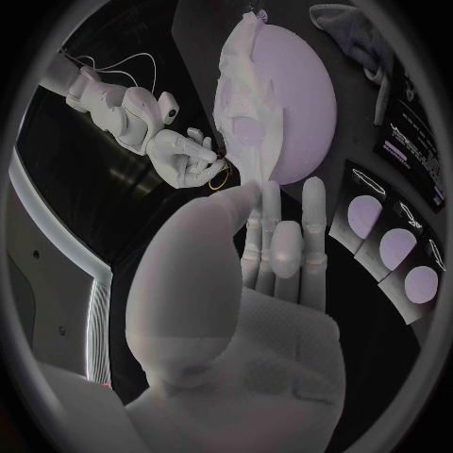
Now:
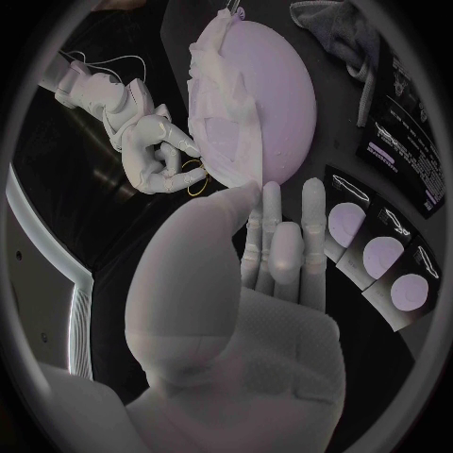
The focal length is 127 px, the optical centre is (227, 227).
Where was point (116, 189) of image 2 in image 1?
[133, 186]
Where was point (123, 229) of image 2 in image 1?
[140, 225]
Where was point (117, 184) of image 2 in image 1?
[134, 182]
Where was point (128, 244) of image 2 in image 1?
[146, 240]
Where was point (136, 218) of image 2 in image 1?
[153, 214]
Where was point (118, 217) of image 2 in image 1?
[135, 213]
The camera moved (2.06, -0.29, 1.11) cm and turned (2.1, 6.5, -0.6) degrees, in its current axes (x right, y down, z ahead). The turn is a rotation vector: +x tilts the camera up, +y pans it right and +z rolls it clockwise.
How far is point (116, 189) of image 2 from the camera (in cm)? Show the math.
Match in image 1: (133, 186)
Lens distortion: too large to triangulate
Estimated depth ≈ 89.2 cm
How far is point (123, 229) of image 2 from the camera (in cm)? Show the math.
Match in image 1: (140, 225)
Lens distortion: too large to triangulate
Estimated depth ≈ 111.4 cm
